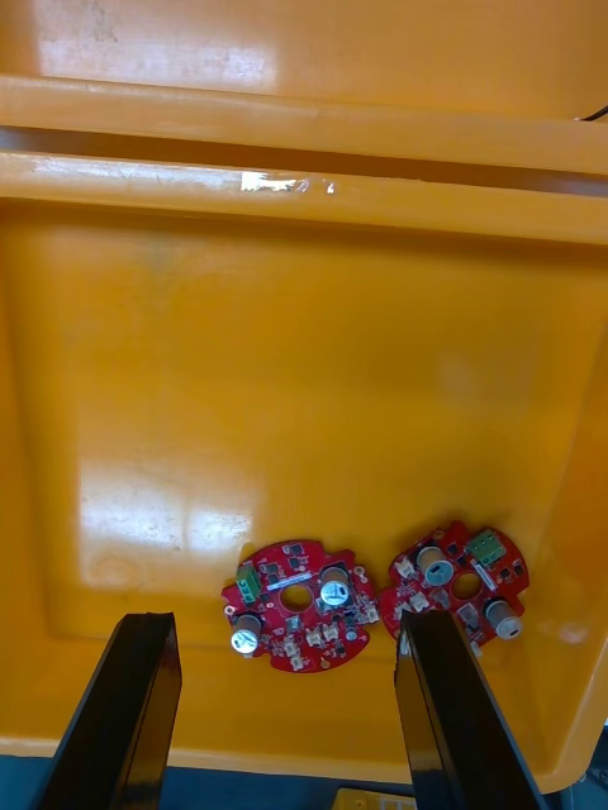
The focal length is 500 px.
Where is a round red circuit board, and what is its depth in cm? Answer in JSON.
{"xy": [262, 586], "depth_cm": 29.8}
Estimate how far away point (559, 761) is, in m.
0.265
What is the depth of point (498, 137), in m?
0.160
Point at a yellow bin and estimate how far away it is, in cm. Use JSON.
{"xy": [222, 308], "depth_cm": 24.6}
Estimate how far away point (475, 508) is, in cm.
28.2
